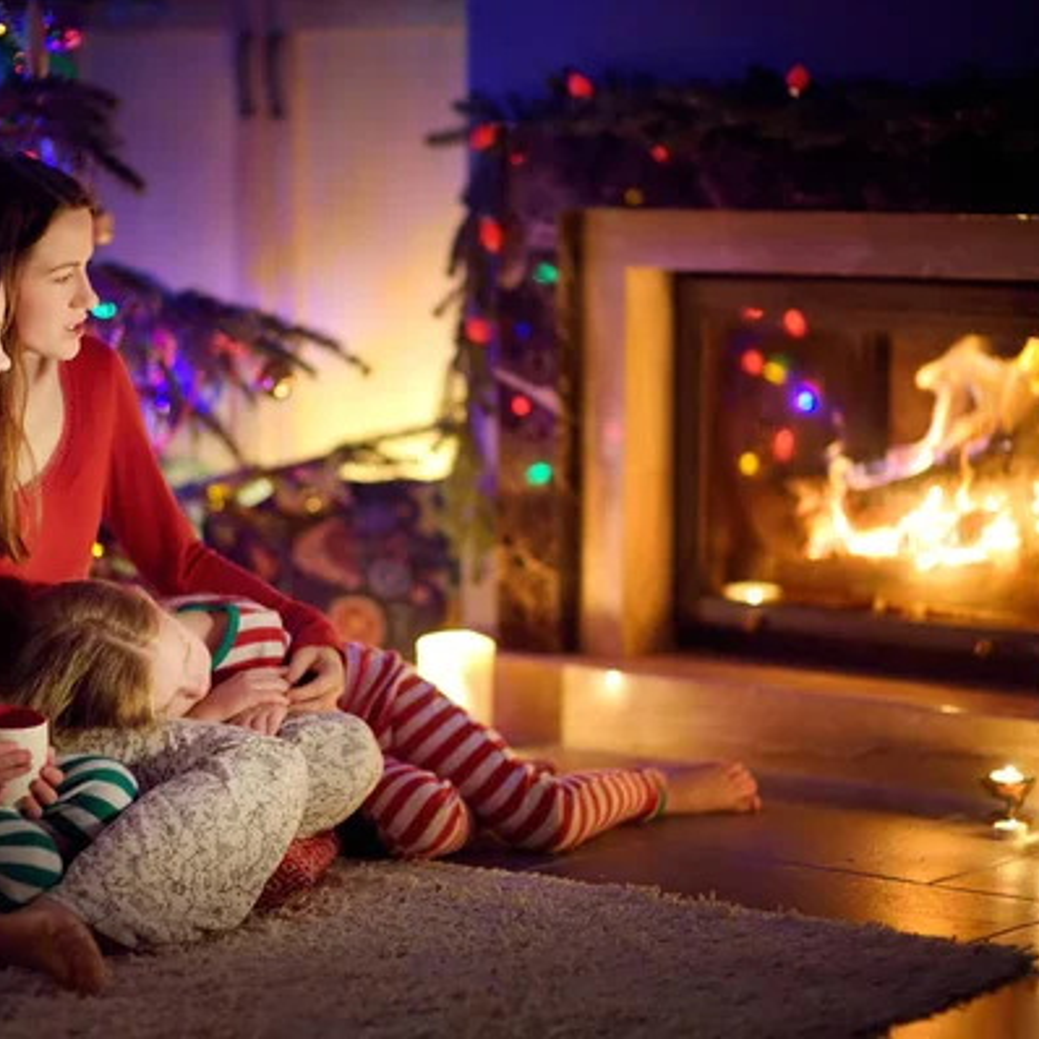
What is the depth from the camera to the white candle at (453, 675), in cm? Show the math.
Opposite edges: (475, 630), (475, 720)
True size parallel to the image plane ≈ 15.6 cm
Apparent size = 720 − 630 = 90 px
Focal length ≈ 2490 px
Depth = focal length × true size / apparent size = 2490 × 15.6 / 90 = 431.6 cm
